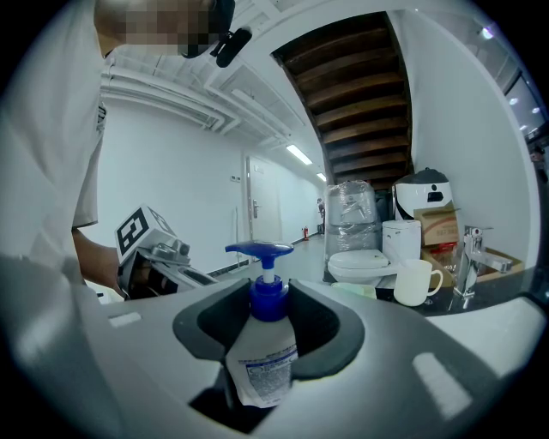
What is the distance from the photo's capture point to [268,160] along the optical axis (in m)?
2.74

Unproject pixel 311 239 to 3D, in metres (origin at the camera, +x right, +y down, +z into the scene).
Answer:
(1.194, 0.689, 3.789)

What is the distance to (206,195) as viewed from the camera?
1642mm

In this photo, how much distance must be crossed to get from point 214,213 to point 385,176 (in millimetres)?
2668

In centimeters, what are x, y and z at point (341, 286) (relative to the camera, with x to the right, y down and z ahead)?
(19.1, 19.3, 30.7)

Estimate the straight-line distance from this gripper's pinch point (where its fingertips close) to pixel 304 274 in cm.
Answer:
165.8

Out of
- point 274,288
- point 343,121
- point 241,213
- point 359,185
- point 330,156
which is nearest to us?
point 274,288

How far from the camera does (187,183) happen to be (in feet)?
4.73

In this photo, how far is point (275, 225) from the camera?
2.75 m

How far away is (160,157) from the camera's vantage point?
3.843 feet

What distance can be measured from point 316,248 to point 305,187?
2222mm

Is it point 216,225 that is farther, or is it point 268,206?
point 268,206

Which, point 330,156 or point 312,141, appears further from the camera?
point 312,141

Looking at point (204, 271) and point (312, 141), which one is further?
point (312, 141)

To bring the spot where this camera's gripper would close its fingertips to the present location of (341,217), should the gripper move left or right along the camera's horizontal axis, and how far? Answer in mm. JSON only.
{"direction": "right", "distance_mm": 679}

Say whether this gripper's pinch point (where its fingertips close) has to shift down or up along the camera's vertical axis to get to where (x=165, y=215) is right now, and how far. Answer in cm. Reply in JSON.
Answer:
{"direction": "up", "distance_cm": 6.7}

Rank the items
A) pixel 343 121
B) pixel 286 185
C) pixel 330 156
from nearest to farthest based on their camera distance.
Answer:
pixel 343 121
pixel 330 156
pixel 286 185

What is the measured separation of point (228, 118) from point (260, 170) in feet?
3.60

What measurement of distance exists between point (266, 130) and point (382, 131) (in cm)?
185.9

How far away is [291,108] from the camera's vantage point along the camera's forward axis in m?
1.51

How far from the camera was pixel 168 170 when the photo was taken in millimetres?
1253

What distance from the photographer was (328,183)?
205.4cm

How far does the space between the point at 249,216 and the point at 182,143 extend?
1.49 m

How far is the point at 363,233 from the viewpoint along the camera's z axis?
1054mm

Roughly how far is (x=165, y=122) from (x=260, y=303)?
7.066 ft

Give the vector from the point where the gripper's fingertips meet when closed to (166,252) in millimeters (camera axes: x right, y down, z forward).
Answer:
(-129, -7, 31)

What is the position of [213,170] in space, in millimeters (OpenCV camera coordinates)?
(-854, -676, 1729)
